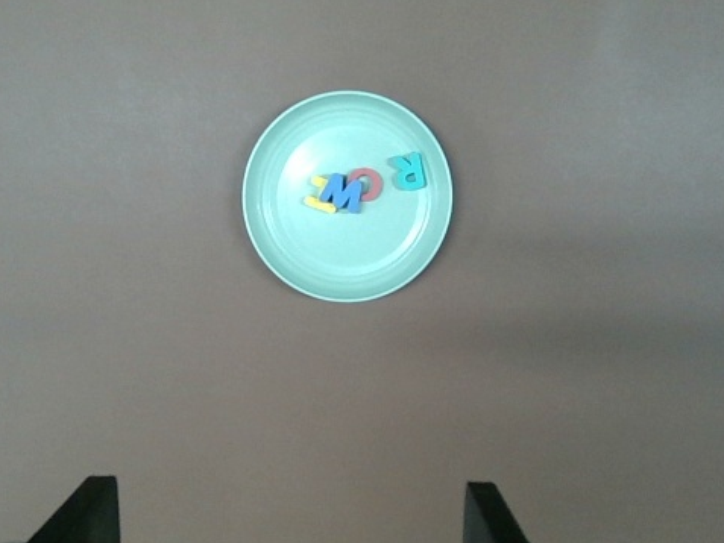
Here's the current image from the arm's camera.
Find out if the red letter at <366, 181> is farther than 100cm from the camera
no

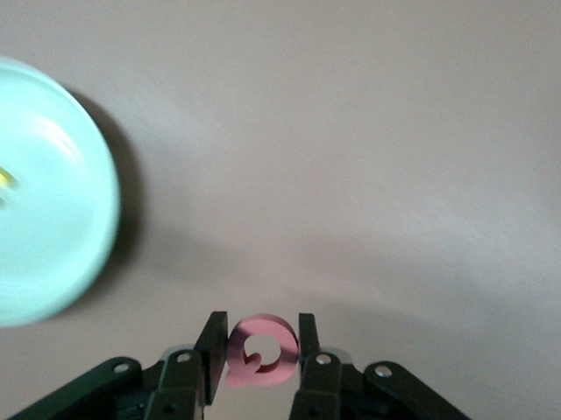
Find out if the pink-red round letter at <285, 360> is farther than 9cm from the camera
yes

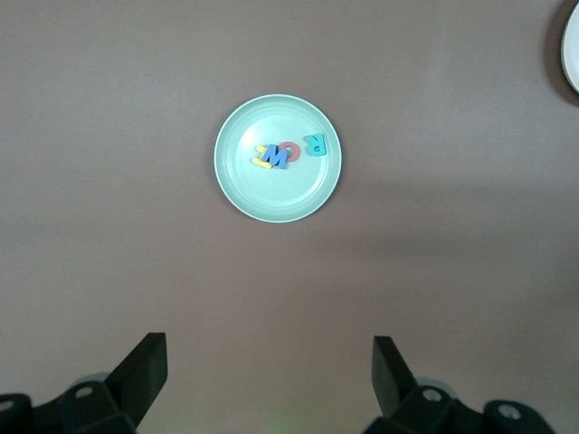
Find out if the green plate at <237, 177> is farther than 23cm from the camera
yes

